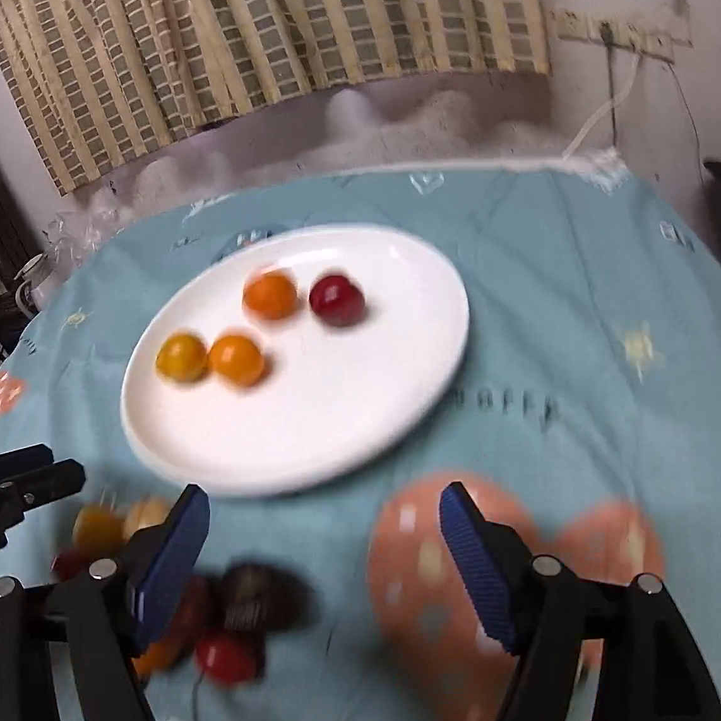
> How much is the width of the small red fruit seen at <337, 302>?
My estimate is 4.0 centimetres.
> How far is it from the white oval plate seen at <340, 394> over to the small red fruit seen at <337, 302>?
About 6.3 centimetres, straight-line.
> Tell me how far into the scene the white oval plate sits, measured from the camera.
The camera is 24.4 centimetres from the white oval plate.
